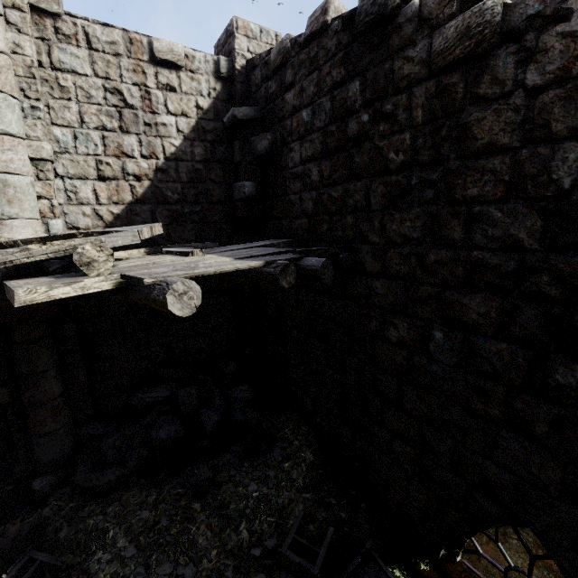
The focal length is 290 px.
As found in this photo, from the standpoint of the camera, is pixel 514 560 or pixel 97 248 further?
pixel 514 560

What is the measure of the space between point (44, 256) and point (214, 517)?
4817 millimetres

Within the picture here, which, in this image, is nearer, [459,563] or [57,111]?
[459,563]

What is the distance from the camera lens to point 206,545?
14.6 feet

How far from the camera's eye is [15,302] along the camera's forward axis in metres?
2.08

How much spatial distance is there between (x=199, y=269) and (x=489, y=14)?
3664mm

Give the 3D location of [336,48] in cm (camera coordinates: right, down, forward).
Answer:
(73, -368, 442)

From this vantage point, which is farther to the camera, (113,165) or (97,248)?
(113,165)

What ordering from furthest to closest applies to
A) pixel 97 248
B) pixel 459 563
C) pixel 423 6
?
pixel 459 563 → pixel 423 6 → pixel 97 248

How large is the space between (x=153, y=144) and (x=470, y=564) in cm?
924

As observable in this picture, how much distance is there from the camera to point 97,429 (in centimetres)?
609

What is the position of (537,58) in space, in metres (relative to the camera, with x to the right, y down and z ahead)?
(2.20, -2.04, 2.55)

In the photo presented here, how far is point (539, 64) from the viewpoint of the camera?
2.55m

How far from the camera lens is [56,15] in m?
5.20

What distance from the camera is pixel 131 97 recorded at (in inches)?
236

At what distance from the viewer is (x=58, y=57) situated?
209 inches

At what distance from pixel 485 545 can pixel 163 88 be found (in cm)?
1010

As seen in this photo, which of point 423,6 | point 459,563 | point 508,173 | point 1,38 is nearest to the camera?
point 508,173

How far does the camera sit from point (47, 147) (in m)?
5.15

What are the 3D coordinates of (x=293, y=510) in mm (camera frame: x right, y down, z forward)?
(68, 3722, 4852)

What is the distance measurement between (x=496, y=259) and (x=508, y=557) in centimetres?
376

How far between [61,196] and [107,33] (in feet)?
10.8

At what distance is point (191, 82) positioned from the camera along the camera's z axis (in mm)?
6547
